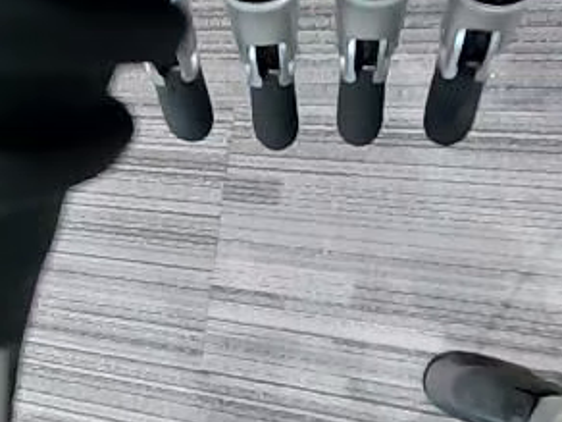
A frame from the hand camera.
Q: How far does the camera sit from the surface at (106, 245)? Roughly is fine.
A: Somewhere near 734 mm.
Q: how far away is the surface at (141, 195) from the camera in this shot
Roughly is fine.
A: About 724 mm.
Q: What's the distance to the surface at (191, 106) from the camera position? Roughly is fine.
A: I'd say 165 mm.
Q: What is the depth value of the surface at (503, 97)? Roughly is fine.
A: About 593 mm from the camera.
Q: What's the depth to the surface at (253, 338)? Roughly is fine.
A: Maybe 668 mm.
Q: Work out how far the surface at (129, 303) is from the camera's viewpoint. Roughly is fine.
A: Roughly 719 mm.
